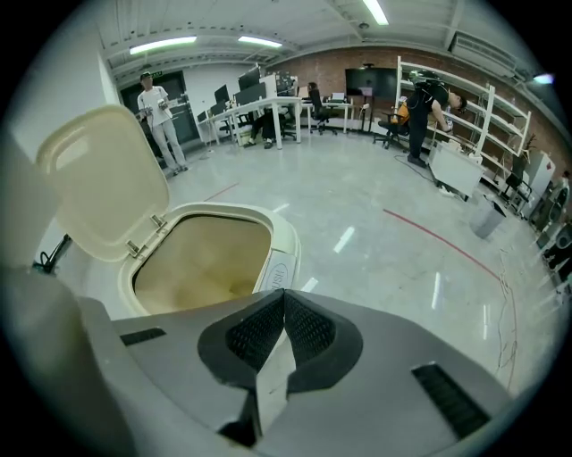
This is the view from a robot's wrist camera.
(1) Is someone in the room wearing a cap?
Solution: Yes, the person standing on the left is wearing a dark cap.
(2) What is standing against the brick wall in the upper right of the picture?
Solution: White shelves
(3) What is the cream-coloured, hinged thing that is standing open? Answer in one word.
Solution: Lid
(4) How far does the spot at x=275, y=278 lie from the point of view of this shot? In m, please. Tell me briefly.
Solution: Roughly 0.14 metres from the viewpoint.
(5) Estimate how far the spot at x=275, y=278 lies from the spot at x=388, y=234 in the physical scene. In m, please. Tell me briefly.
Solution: 0.72 metres or so.
